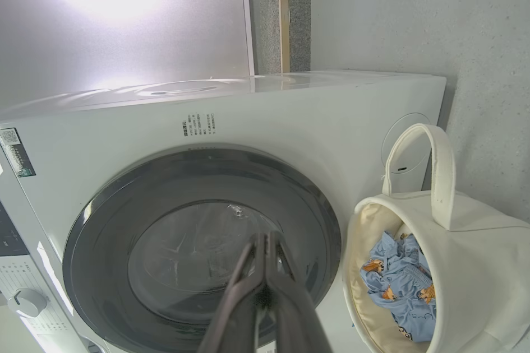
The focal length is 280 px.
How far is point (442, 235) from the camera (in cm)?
34.7
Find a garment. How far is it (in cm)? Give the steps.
Pixel: (396, 272)
Edge pixels: (381, 238), (424, 340)
Size in the image = sqrt((424 - 381)^2 + (340 - 238)^2) = 111 px
True size ≈ 18.9 cm
Depth = focal length * true size / size in the image = 280 * 18.9 / 111 = 47.7 cm
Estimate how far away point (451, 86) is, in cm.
50.8
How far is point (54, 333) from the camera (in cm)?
56.0
